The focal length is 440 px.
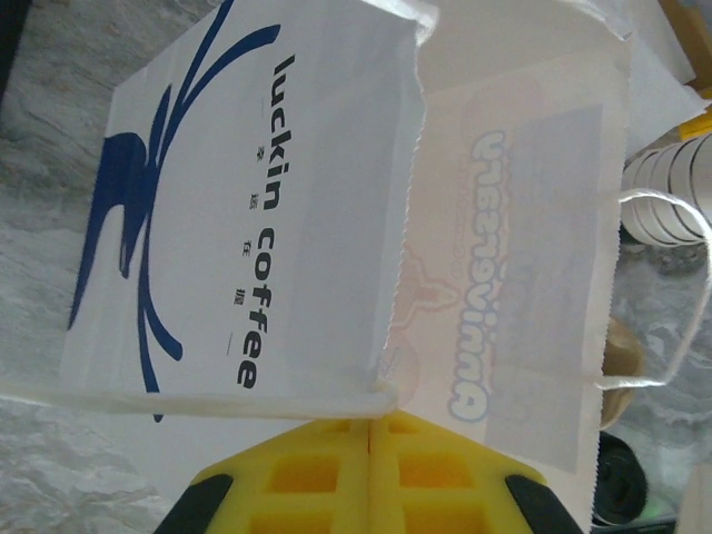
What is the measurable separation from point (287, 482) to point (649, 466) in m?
0.600

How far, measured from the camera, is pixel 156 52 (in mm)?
370

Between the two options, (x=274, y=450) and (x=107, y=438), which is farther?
(x=107, y=438)

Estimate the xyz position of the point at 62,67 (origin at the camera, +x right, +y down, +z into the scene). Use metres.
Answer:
(-0.240, -0.161, 0.348)

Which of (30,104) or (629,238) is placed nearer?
(30,104)

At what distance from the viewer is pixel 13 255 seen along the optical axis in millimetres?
333

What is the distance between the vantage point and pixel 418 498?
0.058 meters

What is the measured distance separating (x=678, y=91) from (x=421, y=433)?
1.700 ft

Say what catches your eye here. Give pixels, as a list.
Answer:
- white paper bag [334, 200]

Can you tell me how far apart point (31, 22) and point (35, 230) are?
165 millimetres

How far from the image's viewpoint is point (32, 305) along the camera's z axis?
1.100 feet

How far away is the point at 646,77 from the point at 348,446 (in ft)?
1.713

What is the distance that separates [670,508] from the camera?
0.518m

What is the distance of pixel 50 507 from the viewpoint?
0.333m

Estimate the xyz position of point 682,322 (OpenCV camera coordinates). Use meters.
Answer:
(0.398, 0.067, 0.535)

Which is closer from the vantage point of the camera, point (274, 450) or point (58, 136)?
point (274, 450)

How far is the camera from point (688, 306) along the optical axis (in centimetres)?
53.9

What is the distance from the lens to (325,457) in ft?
0.229
